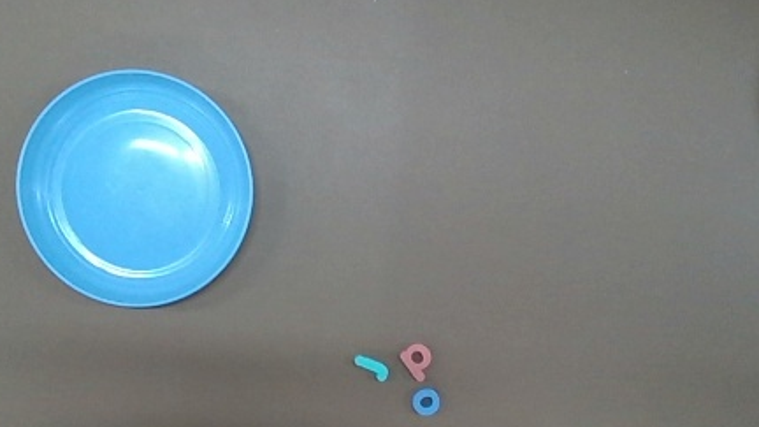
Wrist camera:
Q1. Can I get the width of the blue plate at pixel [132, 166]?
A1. approx. 0.198 m

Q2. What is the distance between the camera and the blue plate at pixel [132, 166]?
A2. approx. 0.593 m

